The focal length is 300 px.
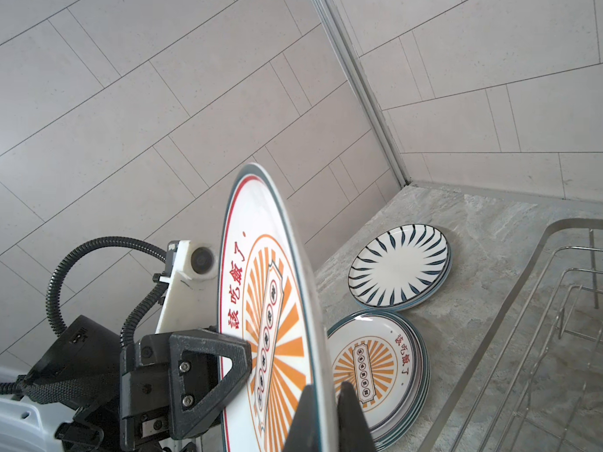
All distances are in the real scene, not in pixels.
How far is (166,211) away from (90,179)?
0.469 feet

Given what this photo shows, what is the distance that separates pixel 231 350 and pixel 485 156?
0.607 meters

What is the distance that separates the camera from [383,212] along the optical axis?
2.507 feet

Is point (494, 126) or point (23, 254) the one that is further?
point (23, 254)

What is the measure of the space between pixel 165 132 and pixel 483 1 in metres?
0.605

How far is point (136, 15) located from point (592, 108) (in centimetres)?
77.5

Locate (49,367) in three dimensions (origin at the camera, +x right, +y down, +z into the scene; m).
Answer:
(-0.207, 0.109, 0.257)

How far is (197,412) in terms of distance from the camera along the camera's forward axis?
0.201 m

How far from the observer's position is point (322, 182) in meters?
0.781

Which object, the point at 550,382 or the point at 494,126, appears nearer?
the point at 550,382

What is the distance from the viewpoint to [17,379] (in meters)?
0.317

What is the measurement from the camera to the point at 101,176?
619 millimetres

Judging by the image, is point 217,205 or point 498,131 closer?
point 498,131

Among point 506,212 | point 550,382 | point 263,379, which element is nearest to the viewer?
point 263,379

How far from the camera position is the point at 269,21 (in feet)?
2.191

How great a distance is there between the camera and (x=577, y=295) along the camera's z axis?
0.350 metres

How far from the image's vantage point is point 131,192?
64.2 centimetres

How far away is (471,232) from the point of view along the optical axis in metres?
0.534

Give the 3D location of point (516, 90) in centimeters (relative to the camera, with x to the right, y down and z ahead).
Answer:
(34.9, -20.4, 45.7)

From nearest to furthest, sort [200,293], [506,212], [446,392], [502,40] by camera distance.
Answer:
[200,293] → [446,392] → [502,40] → [506,212]

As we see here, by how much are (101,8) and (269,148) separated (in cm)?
37.5

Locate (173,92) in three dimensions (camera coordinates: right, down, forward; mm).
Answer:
(-259, -256, 635)

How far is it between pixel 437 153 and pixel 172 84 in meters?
0.602
